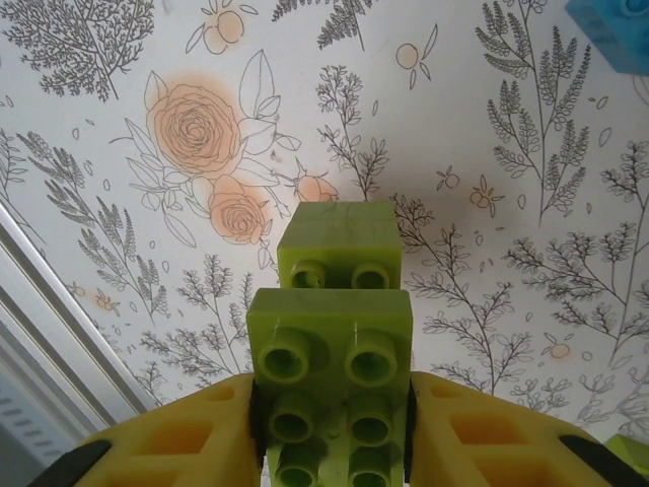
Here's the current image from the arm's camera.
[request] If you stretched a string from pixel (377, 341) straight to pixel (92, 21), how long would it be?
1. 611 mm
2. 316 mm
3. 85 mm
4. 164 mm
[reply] 4
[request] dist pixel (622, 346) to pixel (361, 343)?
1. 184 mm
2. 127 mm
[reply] 1
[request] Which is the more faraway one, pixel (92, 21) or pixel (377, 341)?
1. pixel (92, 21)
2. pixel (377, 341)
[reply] 1
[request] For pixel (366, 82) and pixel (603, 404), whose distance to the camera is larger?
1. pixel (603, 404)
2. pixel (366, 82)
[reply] 1
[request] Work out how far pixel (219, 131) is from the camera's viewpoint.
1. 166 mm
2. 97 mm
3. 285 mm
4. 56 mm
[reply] 1
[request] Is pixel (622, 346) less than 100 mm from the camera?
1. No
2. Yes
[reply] 1
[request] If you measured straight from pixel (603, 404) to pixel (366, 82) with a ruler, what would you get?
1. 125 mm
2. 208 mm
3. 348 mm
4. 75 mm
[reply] 2
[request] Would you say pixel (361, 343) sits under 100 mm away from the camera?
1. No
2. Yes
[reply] 2
